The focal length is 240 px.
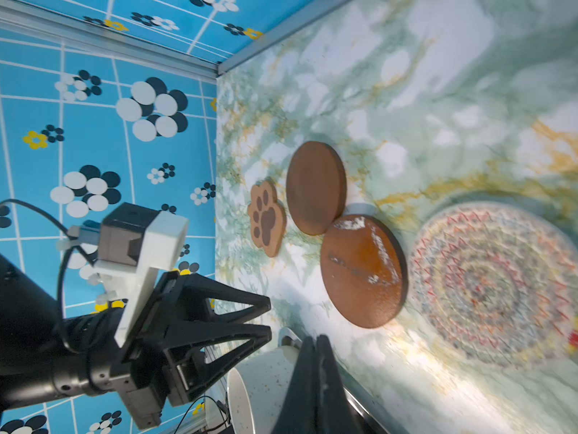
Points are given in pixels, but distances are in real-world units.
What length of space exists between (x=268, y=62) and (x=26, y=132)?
1.629ft

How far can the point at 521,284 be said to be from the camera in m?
0.137

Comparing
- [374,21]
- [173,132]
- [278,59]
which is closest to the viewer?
[374,21]

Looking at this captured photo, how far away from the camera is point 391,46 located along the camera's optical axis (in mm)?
206

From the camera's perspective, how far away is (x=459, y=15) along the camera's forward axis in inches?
6.30

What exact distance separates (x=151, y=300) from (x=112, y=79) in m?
0.558

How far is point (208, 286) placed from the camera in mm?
238

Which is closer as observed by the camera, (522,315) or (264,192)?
(522,315)

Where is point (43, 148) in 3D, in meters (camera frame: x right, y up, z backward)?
(-0.489, 0.131, -0.537)

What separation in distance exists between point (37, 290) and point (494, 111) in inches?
13.38

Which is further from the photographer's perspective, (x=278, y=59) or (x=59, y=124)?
(x=59, y=124)

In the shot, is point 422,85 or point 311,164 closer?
point 422,85

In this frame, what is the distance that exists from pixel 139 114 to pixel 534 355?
2.458 feet

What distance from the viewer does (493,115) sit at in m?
0.148

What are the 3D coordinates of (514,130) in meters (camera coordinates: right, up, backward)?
(0.144, 0.052, -0.139)

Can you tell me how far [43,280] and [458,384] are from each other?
2.529ft

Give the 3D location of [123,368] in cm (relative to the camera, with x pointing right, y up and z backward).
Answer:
(-10.7, -9.3, -17.4)

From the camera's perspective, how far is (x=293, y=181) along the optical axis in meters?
0.331

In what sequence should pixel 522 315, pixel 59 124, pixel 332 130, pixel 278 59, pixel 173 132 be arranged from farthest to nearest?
pixel 173 132, pixel 59 124, pixel 278 59, pixel 332 130, pixel 522 315

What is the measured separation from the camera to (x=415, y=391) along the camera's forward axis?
21.2 cm

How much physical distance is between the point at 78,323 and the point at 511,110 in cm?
35.1

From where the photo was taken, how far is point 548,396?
0.136m

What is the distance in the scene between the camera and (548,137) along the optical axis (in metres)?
0.126
